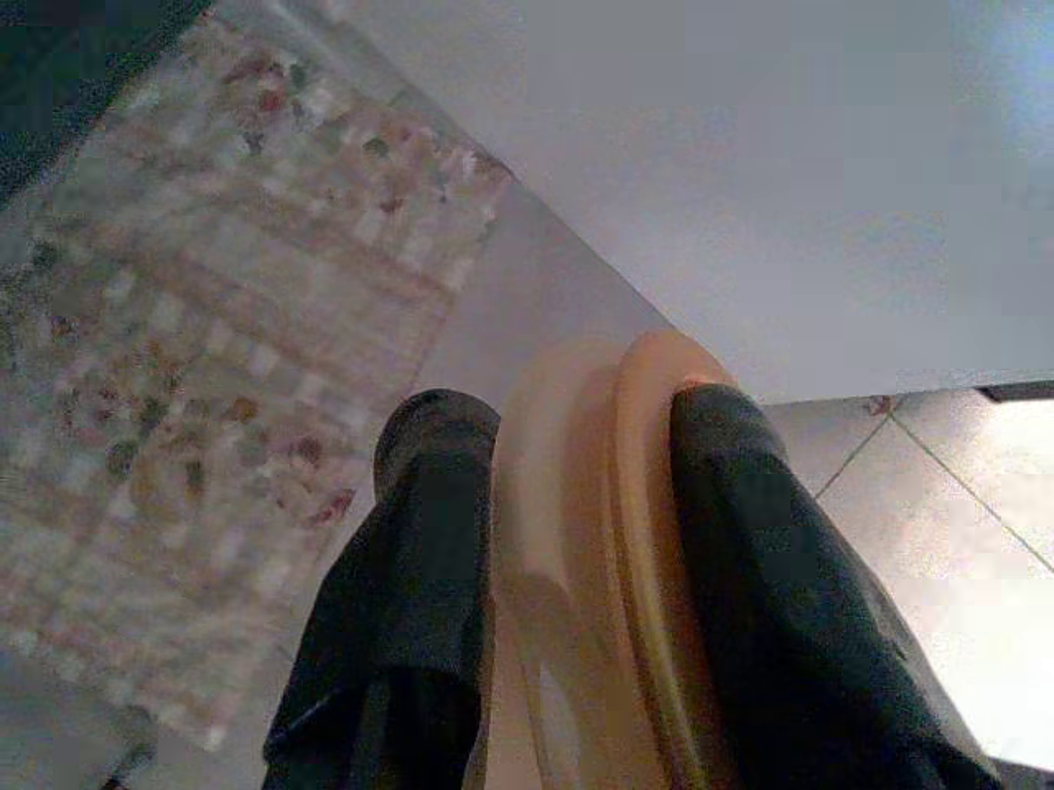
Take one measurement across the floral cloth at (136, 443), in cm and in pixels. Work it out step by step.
Physical span ≈ 63.0 cm
Edges: (31, 654), (326, 65)
Span in the image = √((326 − 31)² + (654 − 65)²) = 659 px
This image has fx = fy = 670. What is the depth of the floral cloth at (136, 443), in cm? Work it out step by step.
Depth = focal length × physical span ÷ span in the image = 670 × 63.0 ÷ 659 = 64.1 cm
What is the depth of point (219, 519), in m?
0.639
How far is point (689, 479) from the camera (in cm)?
6.6
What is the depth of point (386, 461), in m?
0.092
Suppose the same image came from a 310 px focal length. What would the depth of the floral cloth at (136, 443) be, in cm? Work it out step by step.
Depth = focal length × physical span ÷ span in the image = 310 × 63.0 ÷ 659 = 29.6 cm
